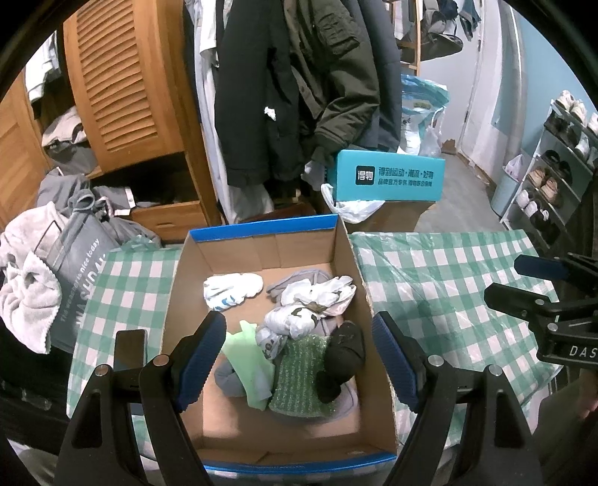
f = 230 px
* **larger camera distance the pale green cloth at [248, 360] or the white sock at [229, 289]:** the white sock
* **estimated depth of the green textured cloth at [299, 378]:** 232 mm
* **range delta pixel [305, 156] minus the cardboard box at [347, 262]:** 325 mm
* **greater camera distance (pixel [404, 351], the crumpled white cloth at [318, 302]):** the crumpled white cloth at [318, 302]
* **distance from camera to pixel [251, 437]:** 222 mm
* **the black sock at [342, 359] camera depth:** 225 mm
